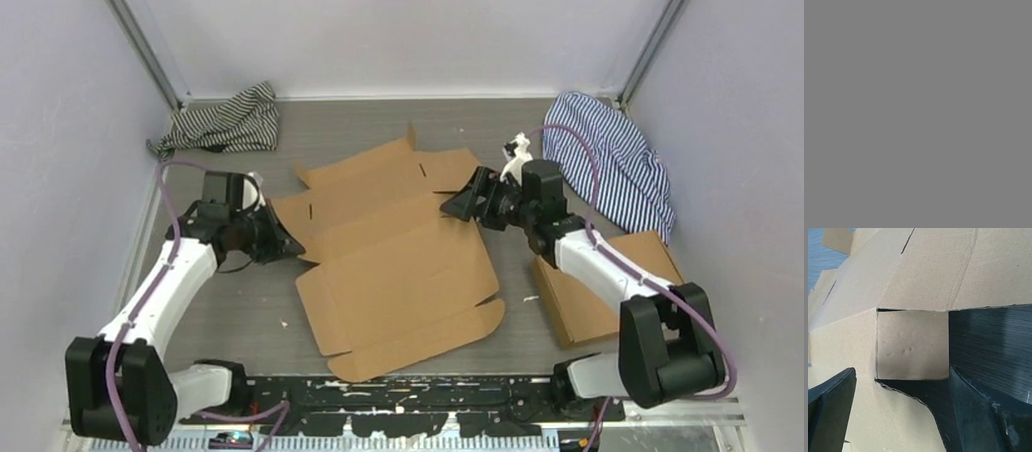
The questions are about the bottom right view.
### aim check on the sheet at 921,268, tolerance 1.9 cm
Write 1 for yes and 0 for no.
0

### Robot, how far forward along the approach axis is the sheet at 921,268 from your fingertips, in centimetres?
7.5

